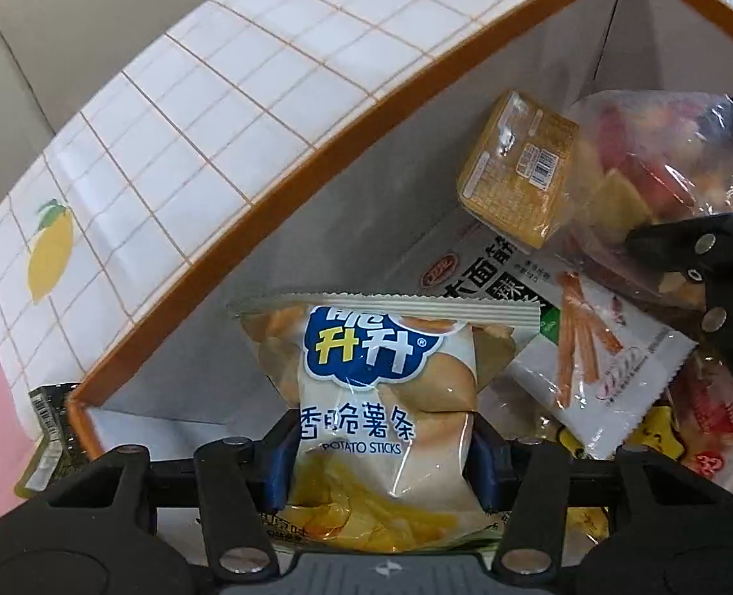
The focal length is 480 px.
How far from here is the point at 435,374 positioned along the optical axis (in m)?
0.118

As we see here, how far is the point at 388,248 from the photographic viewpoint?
215 millimetres

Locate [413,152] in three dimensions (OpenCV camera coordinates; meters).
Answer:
(0.017, -0.052, 0.167)

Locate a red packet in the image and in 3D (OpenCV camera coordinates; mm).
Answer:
[732, 412], at (177, 55, 178)

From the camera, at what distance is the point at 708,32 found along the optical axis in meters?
0.153

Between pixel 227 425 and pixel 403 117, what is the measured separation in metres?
0.167

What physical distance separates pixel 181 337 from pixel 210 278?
2.3cm

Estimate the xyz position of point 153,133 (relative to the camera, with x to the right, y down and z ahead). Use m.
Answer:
(-0.150, -0.115, 0.301)

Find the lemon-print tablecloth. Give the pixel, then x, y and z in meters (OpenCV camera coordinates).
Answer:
(231,72), at (-0.097, -0.160, 0.305)

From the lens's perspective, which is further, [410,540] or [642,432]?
[642,432]

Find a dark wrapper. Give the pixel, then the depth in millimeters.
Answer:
(54, 431), 229 millimeters

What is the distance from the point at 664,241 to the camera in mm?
126

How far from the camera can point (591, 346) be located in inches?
7.12

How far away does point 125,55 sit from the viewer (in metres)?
0.349

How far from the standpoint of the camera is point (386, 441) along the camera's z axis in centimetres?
11.1

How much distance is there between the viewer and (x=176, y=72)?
0.318 meters

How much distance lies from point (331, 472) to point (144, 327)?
0.069 metres

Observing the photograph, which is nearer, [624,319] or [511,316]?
[511,316]

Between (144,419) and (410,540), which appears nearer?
(410,540)

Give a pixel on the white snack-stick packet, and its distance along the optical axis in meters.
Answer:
(572, 354), 0.181 meters

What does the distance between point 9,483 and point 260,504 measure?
28.5 cm
